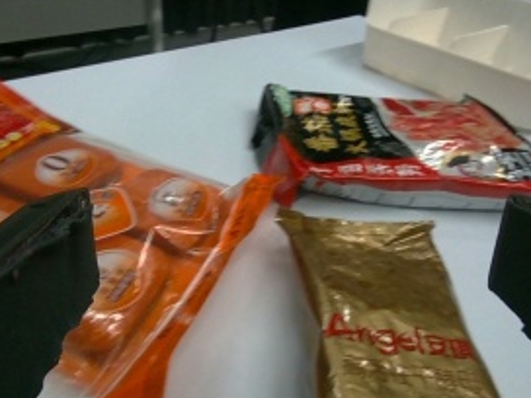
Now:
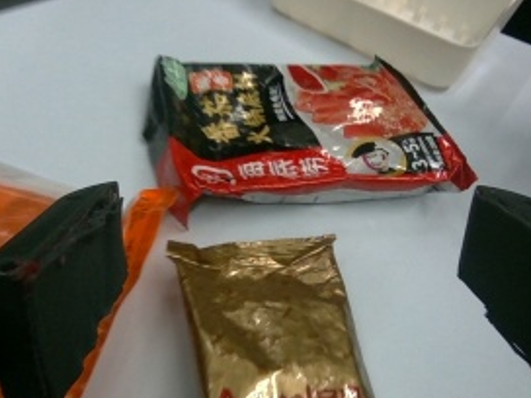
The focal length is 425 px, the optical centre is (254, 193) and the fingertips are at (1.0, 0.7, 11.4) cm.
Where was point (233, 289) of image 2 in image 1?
[337, 252]
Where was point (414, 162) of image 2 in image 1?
[511, 172]
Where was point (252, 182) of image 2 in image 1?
[353, 175]
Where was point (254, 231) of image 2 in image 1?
[354, 216]
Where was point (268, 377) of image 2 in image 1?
[377, 313]
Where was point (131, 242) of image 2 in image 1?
[244, 207]
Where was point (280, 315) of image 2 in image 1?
[384, 272]
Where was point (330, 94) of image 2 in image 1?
[423, 118]
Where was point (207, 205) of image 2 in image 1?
[308, 199]
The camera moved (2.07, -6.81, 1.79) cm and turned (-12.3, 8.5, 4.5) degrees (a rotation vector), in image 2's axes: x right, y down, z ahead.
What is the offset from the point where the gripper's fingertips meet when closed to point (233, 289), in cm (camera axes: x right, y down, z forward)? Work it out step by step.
Match in image 1: (337, 252)
Lens distortion: small
Corrected for the turn = (337, 252) rotated by (12.3, -8.5, -4.5) degrees = (273, 156)
Parallax in y = 156 - 289 = -133 px
Pixels from centre = 156 - 193 = -37 px
Depth = (focal length * move down - pixels from centre * move ahead) / parallax = (425 * (-6.81) - (-37) * 1.79) / (-133) = (-2894.25 - (-66.23)) / (-133) = -2828.02 / (-133) = 21.3 cm
Right of the camera = (x - centre x) * depth / focal length = (233 - 254) * 21.3 / 425 = -1.1 cm
Down from the camera = (y - centre y) * depth / focal length = (289 - 193) * 21.3 / 425 = 4.8 cm
Offset = (right, down, depth) - fingertips = (-1.1, 4.8, 21.3) - (1.0, 0.7, 11.4) = (-2.1, 4.1, 9.9) cm
Would closing now pinch that exact spot? no
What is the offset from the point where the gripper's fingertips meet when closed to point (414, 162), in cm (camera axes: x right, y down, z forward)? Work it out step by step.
Match in image 1: (511, 172)
Lens distortion: small
Corrected for the turn = (511, 172) rotated by (12.3, -8.5, -4.5) degrees = (433, 66)
Parallax in y = 66 - 162 = -96 px
Pixels from centre = 66 - 193 = -127 px
Depth = (focal length * move down - pixels from centre * move ahead) / parallax = (425 * (-6.81) - (-127) * 1.79) / (-96) = (-2894.25 - (-227.33)) / (-96) = -2666.92 / (-96) = 27.8 cm
Right of the camera = (x - centre x) * depth / focal length = (414 - 254) * 27.8 / 425 = 10.5 cm
Down from the camera = (y - centre y) * depth / focal length = (162 - 193) * 27.8 / 425 = -2.0 cm
Offset = (right, down, depth) - fingertips = (10.5, -2.0, 27.8) - (1.0, 0.7, 11.4) = (9.5, -2.7, 16.4) cm
Would closing now pinch that exact spot? no
